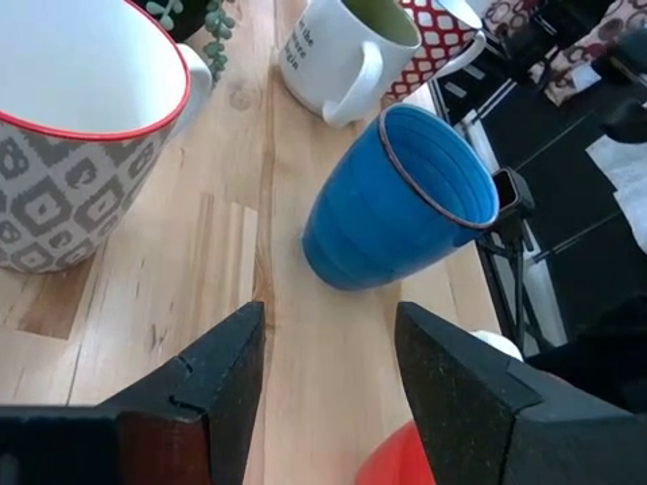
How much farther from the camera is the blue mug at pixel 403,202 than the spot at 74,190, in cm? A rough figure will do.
8 centimetres
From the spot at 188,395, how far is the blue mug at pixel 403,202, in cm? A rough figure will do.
17 centimetres
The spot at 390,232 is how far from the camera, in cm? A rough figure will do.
23 centimetres
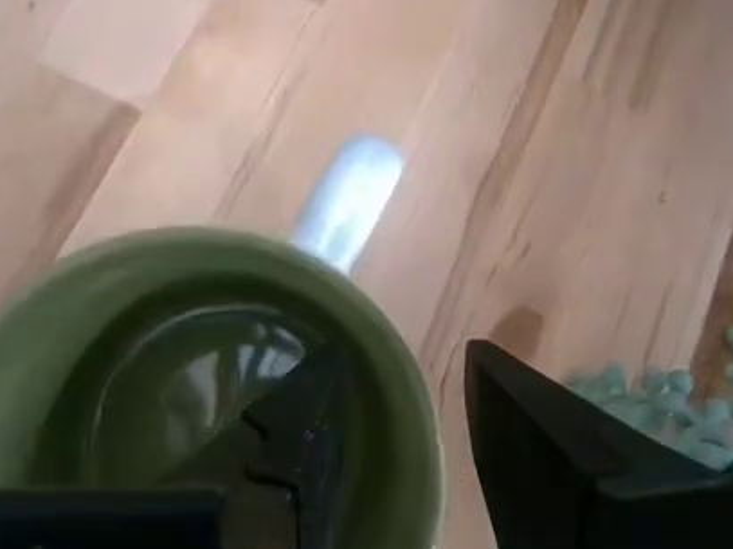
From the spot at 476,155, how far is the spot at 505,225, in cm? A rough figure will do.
3 centimetres
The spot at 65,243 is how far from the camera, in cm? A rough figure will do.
19 centimetres
